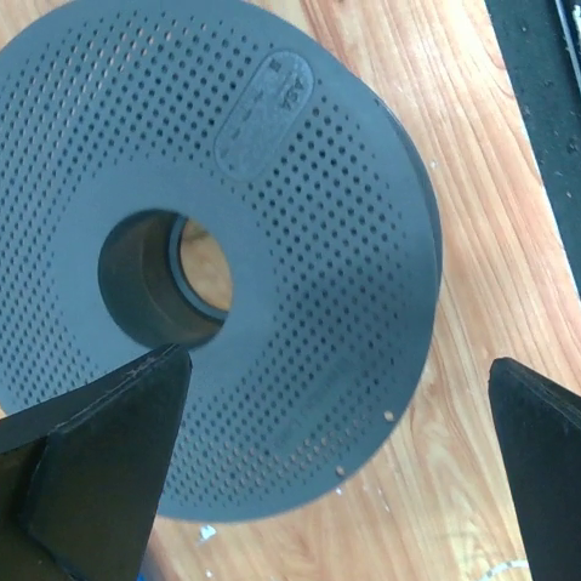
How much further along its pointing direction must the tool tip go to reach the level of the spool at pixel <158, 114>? ~7.8 cm
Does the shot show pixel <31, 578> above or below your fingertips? below
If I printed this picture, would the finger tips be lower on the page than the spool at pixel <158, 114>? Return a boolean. true
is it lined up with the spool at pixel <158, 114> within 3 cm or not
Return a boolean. false
